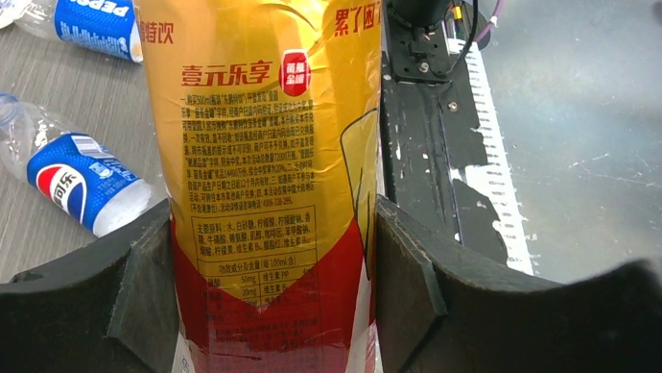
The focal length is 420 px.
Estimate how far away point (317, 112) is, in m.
0.09
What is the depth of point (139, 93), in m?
0.42
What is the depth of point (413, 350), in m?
0.09
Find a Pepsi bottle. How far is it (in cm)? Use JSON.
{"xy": [54, 157], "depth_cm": 32.1}
